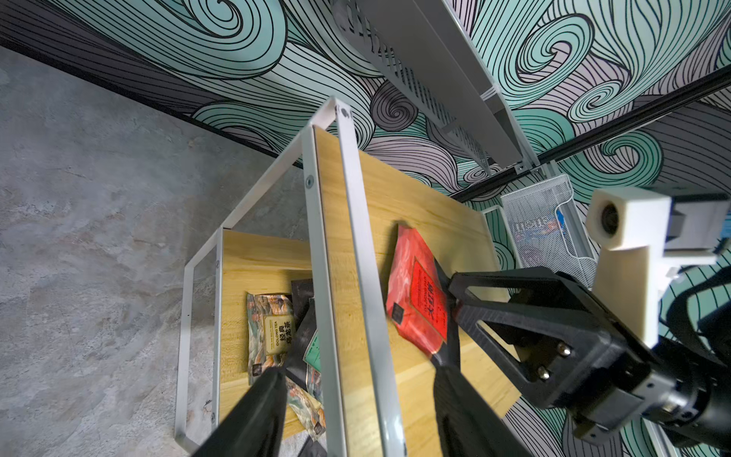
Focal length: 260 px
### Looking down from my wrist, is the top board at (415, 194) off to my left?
No

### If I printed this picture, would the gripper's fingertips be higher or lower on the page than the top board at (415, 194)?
Lower

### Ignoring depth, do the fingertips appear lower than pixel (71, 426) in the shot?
No

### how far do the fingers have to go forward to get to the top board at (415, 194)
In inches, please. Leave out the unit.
6.1

